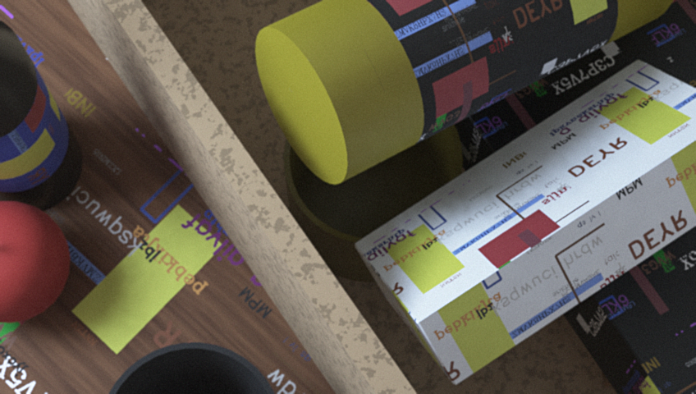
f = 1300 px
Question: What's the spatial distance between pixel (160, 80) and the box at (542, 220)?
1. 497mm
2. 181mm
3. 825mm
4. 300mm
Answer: 2.

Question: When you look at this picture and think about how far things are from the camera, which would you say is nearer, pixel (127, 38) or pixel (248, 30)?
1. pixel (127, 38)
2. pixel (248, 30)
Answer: 1.

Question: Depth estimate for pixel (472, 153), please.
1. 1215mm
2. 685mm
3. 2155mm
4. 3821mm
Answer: 2.

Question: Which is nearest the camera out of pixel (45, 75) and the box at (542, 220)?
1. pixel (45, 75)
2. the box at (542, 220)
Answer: 2.

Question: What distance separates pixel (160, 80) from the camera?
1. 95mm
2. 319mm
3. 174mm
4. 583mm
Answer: 4.

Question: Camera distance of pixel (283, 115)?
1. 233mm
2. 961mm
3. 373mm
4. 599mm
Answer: 4.

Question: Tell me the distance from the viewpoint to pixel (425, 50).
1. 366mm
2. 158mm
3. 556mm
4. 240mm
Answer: 3.

